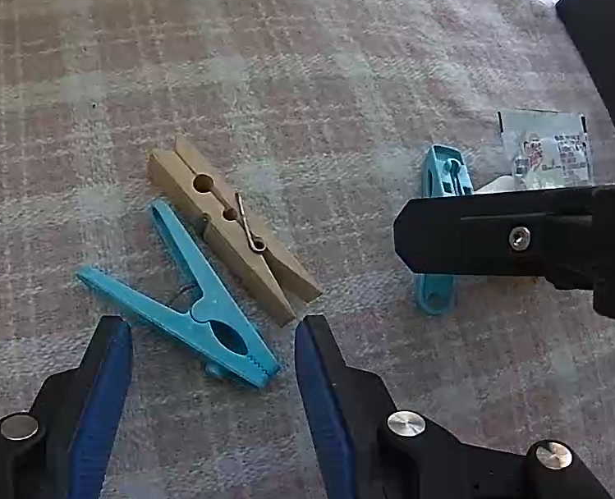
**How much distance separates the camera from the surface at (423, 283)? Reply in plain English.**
Roughly 15.4 centimetres from the viewpoint.

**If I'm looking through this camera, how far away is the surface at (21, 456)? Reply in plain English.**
Roughly 6.6 centimetres from the viewpoint.

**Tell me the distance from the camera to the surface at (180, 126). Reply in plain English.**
That's 14.7 centimetres.

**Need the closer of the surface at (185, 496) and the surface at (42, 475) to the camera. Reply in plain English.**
That would be the surface at (42, 475).

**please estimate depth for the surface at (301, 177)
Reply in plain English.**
I'd say 15.5 centimetres.

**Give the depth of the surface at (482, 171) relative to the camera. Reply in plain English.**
Looks like 17.9 centimetres.

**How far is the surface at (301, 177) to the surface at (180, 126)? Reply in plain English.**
About 4.1 centimetres apart.

